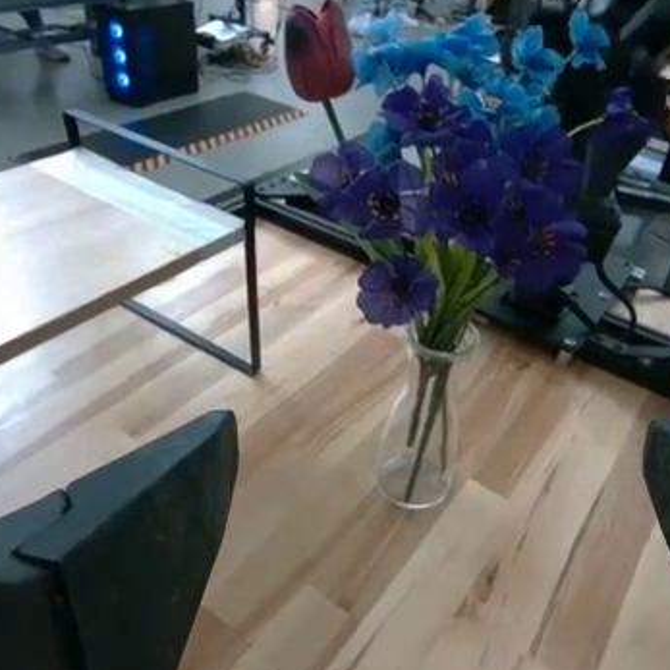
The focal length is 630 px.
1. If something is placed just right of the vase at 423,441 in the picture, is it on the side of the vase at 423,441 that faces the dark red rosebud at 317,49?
No.
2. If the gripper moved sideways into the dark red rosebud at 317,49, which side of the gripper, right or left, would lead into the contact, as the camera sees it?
Left.
